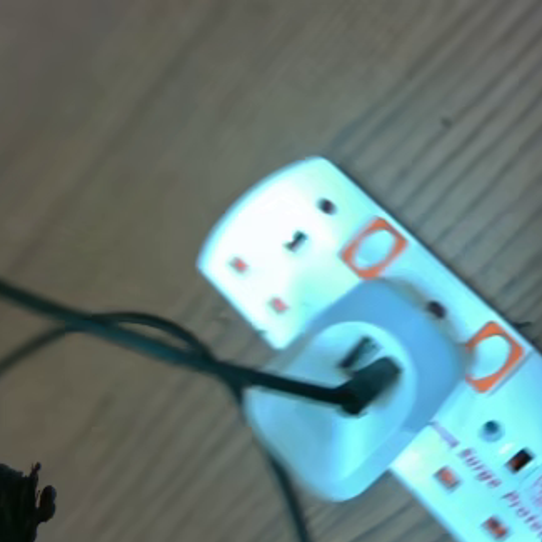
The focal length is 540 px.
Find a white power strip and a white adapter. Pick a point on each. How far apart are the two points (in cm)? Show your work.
White power strip: at (307, 239), depth ≈ 20.1 cm
White adapter: at (336, 447), depth ≈ 16.7 cm
Offset across the image ≈ 6.8 cm
Depth offset = 20.1 − 16.7 = 3.4 cm
Distance = √(offset across the image² + depth offset²) = √(6.8² + 3.4²) = 7.6 cm
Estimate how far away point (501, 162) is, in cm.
20.4
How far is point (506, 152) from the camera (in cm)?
20.4
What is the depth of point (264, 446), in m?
0.24
